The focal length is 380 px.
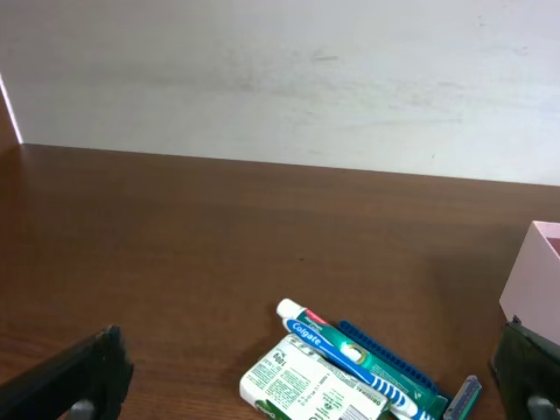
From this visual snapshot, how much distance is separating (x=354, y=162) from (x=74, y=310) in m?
0.43

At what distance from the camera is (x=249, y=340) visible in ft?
1.03

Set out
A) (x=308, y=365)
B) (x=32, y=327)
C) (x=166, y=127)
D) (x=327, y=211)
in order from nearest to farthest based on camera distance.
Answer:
(x=308, y=365), (x=32, y=327), (x=327, y=211), (x=166, y=127)

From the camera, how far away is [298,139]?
0.61 meters

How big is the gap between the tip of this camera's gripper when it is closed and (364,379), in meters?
0.19

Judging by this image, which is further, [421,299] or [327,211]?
[327,211]

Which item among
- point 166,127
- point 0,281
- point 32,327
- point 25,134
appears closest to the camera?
point 32,327

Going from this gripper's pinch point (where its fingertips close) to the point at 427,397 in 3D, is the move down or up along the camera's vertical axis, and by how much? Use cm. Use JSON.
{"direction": "down", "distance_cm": 9.6}

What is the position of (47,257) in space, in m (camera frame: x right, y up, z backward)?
(-0.240, -0.049, -0.414)

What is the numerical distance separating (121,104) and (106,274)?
1.137ft

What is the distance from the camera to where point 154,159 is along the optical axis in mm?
642

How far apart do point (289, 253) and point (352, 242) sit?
0.255ft

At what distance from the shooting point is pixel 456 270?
392mm

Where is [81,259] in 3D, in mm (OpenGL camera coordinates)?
(-205, -52, -411)

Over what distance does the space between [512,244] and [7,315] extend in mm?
524

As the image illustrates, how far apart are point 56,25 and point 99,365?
25.75 inches

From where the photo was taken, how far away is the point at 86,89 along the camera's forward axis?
24.73 inches

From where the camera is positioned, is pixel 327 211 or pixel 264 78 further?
pixel 264 78

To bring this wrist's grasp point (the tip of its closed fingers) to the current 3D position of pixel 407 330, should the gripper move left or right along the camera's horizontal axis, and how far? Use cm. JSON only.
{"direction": "right", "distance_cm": 10.4}

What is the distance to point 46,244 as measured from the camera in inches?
17.11

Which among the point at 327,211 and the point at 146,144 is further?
the point at 146,144

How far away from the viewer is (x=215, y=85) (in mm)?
590

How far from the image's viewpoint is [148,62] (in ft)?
1.94

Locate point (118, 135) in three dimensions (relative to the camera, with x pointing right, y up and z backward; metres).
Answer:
(-0.268, 0.124, -0.660)

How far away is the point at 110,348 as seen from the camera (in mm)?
90

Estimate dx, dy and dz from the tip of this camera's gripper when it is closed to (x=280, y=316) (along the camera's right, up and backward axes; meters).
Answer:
(-0.007, -0.055, -0.222)

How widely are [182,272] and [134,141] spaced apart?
35.4cm
